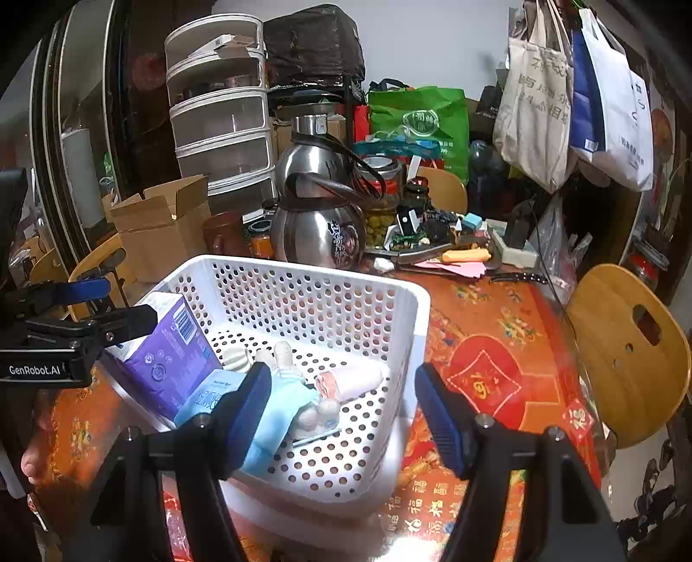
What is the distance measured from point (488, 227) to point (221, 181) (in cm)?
63.1

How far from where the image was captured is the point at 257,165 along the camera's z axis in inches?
20.83

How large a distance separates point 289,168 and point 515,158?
0.581 meters

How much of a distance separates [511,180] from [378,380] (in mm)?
941

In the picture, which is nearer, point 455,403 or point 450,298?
point 455,403

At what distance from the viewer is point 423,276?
47.3 cm

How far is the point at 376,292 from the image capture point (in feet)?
0.874

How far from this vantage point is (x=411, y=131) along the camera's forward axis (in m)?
0.787

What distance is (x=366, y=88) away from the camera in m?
0.944

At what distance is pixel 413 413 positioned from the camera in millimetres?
144

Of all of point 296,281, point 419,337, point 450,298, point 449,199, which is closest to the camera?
point 419,337

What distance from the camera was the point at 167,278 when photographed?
0.926ft

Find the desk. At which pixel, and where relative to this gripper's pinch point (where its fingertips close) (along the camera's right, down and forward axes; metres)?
[488,346], offset (0.209, 0.034, 0.206)

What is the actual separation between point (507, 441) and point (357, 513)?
86 mm

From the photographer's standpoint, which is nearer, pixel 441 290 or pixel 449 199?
pixel 441 290

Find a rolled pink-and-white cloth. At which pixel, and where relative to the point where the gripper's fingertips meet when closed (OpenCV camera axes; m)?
(353, 377), offset (0.010, 0.048, 0.140)

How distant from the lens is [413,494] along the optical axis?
195 mm

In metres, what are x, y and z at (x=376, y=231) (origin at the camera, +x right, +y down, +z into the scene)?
(0.067, -0.128, 0.508)

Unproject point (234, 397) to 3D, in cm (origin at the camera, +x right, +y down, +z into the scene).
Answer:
(-4.0, 3.7, 8.8)
